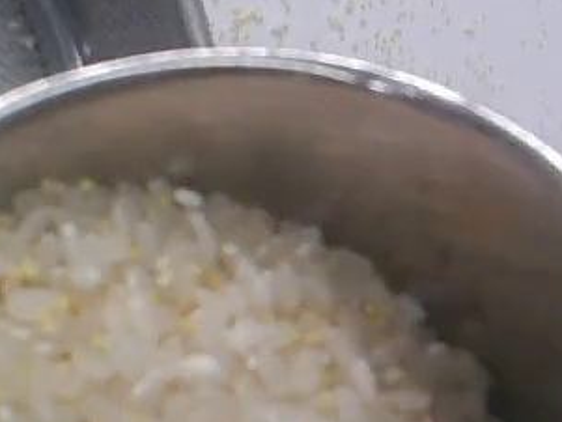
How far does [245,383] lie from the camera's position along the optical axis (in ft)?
0.299

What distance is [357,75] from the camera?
0.313ft

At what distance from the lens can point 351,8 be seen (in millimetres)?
333

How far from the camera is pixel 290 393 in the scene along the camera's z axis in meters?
0.092

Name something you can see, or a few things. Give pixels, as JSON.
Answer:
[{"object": "small steel cup", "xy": [549, 286]}]

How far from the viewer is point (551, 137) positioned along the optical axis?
405 mm

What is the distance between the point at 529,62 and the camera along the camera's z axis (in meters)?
0.408
